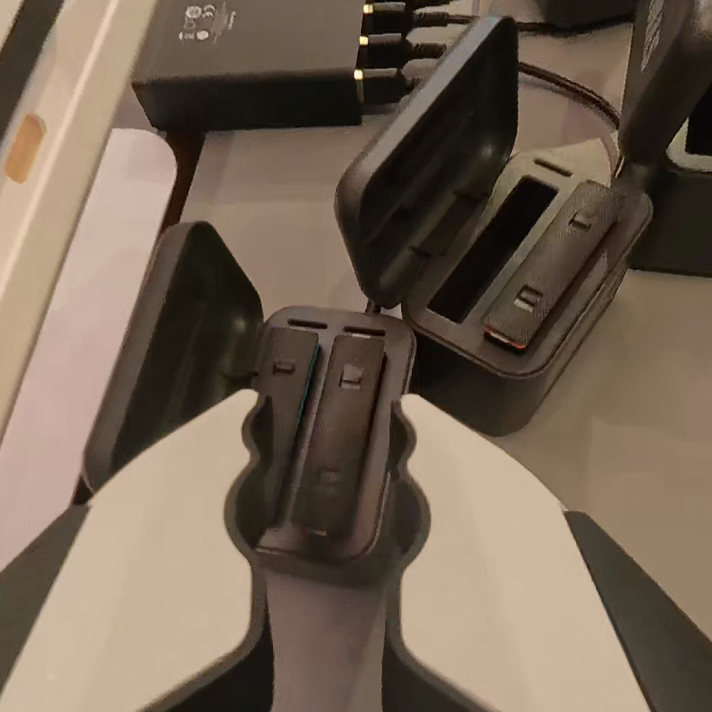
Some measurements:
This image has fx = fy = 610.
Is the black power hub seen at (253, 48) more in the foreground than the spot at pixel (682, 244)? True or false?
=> false
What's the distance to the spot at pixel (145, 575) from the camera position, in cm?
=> 7.6 centimetres
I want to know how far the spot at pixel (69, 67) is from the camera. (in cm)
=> 15.7 centimetres
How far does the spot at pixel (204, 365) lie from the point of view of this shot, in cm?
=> 17.3 centimetres
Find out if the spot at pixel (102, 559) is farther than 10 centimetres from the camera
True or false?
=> false
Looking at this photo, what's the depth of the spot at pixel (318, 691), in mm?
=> 179 millimetres
